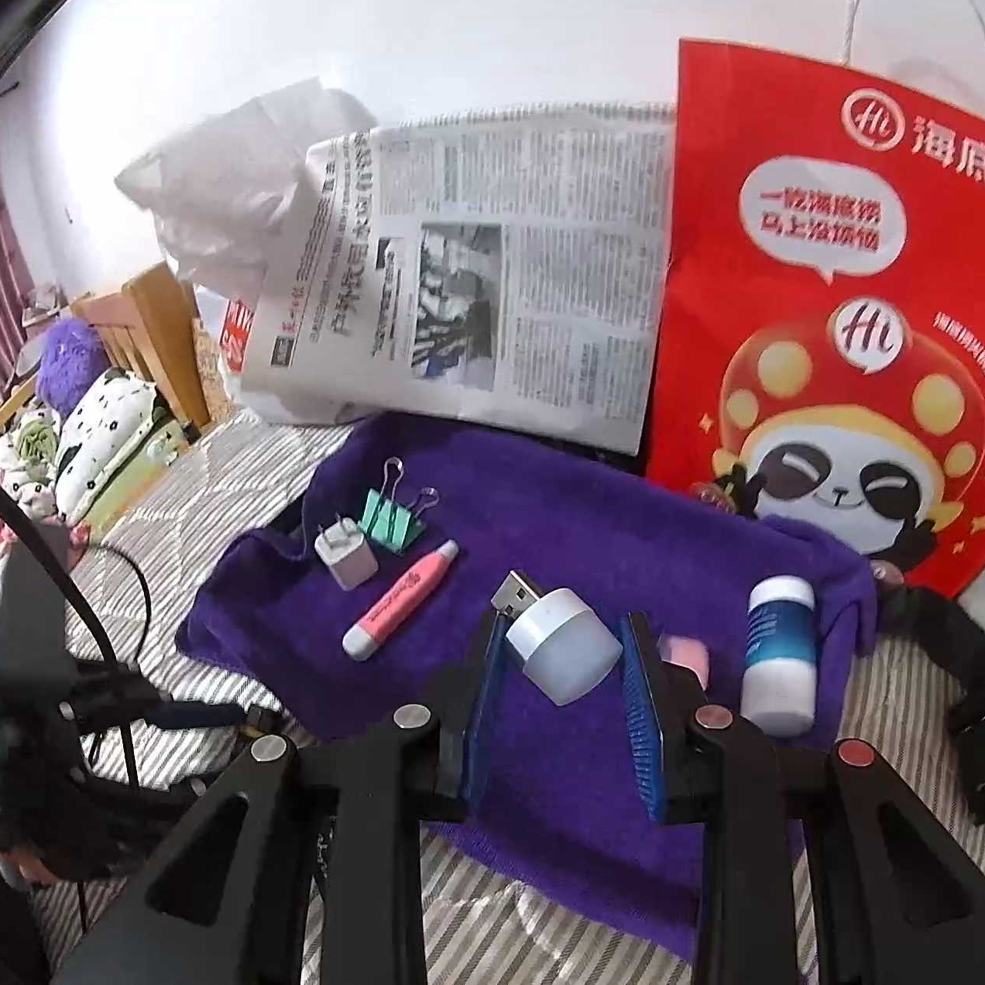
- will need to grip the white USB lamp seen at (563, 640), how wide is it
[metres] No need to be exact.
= 0.02
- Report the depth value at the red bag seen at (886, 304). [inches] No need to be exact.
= 6
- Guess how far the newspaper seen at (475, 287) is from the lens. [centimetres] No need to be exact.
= 26
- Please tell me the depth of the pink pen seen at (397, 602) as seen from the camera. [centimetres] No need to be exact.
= 25
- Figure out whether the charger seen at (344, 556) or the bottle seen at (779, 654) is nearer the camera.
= bottle
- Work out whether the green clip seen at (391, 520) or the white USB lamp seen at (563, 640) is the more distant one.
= green clip
